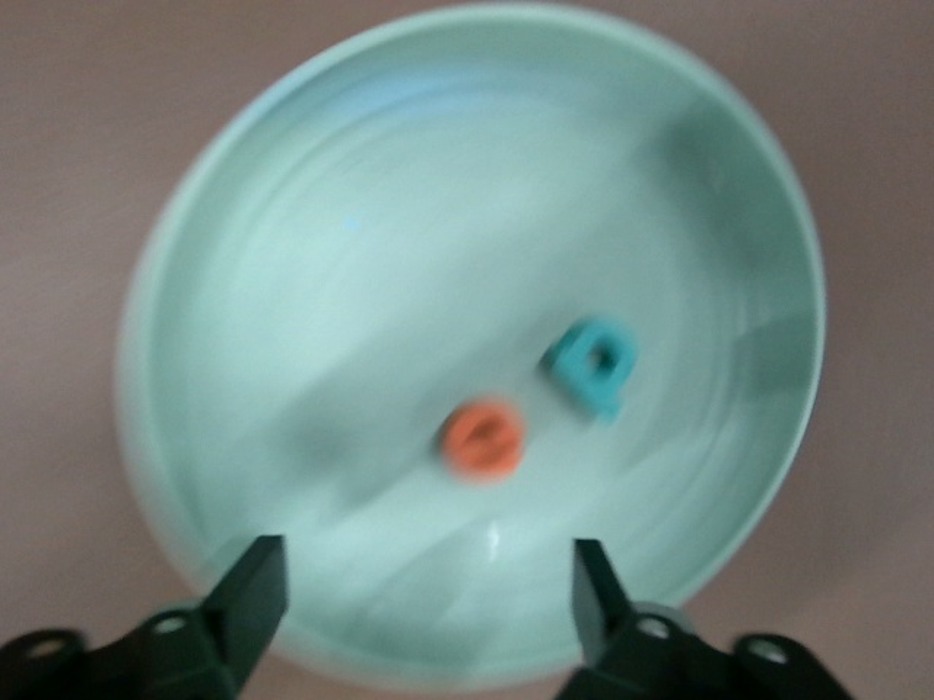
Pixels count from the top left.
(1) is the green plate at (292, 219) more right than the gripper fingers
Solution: No
